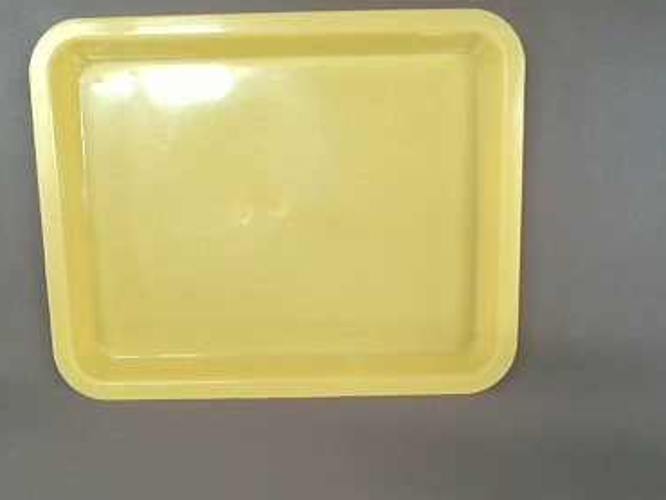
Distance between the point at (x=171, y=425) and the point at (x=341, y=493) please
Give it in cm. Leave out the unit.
14.2
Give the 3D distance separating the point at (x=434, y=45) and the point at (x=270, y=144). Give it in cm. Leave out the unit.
13.3
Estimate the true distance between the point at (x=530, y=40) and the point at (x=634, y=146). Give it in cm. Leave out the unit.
10.7
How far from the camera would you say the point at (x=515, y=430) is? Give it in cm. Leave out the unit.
52.9
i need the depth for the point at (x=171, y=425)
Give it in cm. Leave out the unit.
52.7
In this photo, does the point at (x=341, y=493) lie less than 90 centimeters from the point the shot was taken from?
Yes
